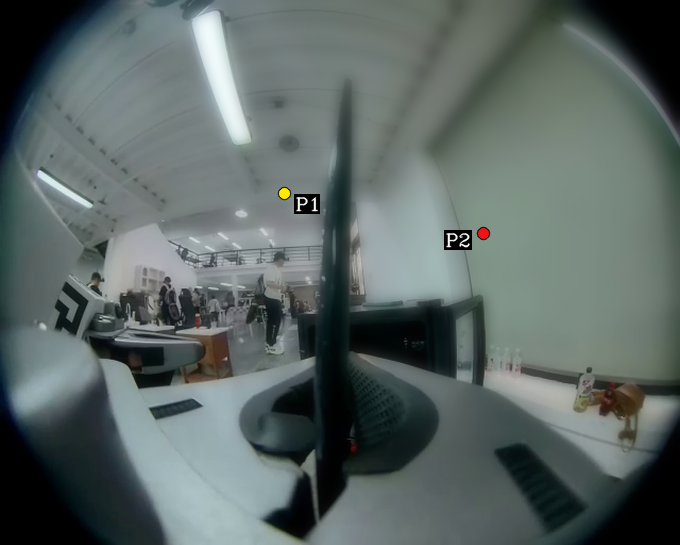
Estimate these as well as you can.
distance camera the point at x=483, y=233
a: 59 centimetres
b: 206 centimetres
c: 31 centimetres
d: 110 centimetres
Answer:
d
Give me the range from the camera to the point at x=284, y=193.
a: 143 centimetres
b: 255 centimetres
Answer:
b
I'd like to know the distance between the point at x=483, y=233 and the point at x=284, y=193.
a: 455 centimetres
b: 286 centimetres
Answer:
b
